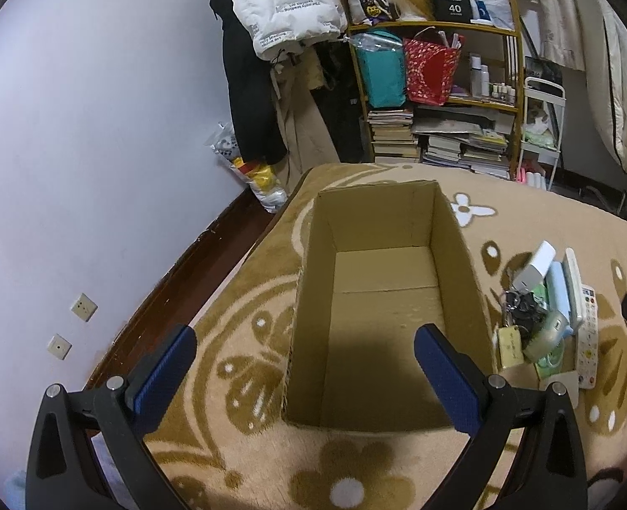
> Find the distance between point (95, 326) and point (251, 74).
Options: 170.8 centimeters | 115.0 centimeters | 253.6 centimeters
115.0 centimeters
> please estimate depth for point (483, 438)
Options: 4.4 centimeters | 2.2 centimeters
4.4 centimeters
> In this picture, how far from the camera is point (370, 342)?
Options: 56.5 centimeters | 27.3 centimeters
27.3 centimeters
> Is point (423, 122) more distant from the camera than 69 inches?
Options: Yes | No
No
